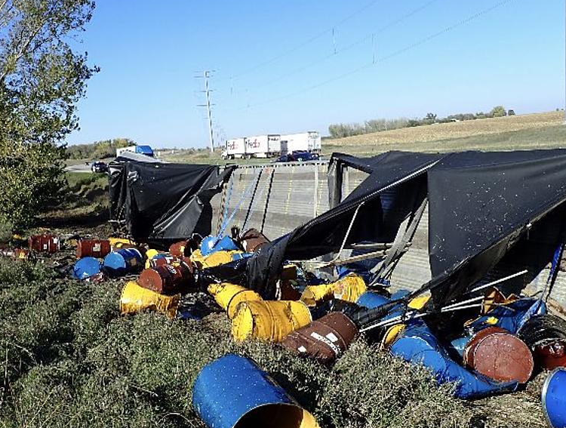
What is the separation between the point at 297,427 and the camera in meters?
3.69

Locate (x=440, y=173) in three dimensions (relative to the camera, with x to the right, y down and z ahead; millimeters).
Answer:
(1697, -430, 5994)

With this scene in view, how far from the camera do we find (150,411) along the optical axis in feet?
11.9

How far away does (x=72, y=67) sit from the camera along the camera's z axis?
17.0 meters

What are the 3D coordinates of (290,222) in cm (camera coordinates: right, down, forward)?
(14, 17, 1104)

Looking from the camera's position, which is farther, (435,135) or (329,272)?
(435,135)

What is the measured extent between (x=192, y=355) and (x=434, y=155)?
13.3 feet

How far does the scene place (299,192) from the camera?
432 inches

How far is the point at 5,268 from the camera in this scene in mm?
8261

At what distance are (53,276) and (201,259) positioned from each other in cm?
248

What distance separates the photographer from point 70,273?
943cm

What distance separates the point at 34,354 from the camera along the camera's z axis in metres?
5.03

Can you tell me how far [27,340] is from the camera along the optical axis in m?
5.25

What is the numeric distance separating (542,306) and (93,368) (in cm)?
457

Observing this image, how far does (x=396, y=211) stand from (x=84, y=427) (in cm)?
547

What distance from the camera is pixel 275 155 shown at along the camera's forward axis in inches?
1827

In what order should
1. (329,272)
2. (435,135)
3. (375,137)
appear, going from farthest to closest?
(375,137), (435,135), (329,272)

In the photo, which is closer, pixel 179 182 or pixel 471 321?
pixel 471 321

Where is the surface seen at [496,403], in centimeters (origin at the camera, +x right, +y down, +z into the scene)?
(187, 166, 484)

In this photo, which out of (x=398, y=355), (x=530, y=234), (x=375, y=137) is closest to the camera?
(x=398, y=355)

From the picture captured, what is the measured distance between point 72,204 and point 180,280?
15.9 meters

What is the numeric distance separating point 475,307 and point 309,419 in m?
3.12
